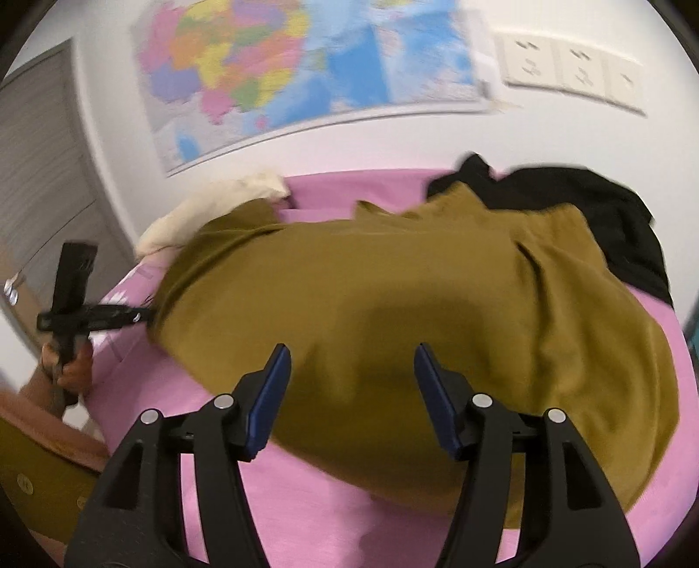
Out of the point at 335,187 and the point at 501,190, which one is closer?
the point at 501,190

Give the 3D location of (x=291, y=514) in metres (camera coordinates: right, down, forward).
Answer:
(-0.038, 0.144, 0.125)

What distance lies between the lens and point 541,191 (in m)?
0.28

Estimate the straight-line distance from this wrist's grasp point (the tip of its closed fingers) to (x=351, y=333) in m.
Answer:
0.04

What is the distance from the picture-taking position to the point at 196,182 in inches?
27.45

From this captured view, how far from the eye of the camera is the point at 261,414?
7.4 centimetres

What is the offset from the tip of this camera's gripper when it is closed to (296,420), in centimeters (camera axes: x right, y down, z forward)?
(-3.2, 3.7, 0.9)

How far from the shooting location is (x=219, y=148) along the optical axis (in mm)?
570

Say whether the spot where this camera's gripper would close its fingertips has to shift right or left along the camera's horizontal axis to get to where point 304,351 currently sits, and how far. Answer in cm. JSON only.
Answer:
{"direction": "left", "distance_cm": 3.0}

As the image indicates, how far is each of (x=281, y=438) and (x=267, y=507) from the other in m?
0.06

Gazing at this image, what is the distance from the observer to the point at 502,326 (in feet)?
0.48

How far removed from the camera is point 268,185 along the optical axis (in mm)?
458

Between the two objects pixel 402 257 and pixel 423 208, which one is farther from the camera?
pixel 423 208

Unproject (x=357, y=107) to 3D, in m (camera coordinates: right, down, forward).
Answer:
(0.010, -0.307, 0.388)

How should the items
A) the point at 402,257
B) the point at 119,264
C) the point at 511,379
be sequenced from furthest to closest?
the point at 119,264 > the point at 402,257 > the point at 511,379

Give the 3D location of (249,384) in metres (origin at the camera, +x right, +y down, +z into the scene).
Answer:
(-0.035, 0.033, 0.084)

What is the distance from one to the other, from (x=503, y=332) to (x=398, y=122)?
1.284 feet

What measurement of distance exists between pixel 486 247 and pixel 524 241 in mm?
44

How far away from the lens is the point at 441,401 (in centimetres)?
7.8

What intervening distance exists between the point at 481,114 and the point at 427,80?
0.323 ft

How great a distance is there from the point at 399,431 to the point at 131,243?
1752 millimetres

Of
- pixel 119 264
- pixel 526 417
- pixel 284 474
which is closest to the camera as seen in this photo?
pixel 526 417

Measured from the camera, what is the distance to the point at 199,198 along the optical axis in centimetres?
43.2

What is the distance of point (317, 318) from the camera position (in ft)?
0.60

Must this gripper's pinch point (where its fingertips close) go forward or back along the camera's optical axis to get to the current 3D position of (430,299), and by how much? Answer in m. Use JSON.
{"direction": "forward", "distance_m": 0.042}

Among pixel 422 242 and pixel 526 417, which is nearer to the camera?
pixel 526 417

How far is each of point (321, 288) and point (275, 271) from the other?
60mm
